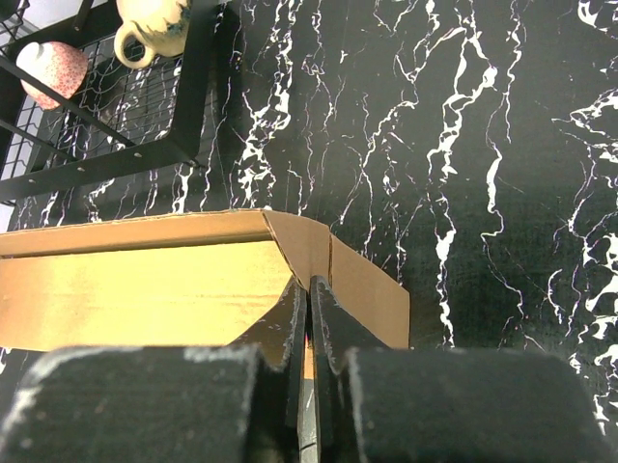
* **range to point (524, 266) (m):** 0.294
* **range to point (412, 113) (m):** 0.367
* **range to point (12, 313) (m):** 0.253
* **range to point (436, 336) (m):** 0.309
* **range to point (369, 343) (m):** 0.083
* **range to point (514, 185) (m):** 0.311
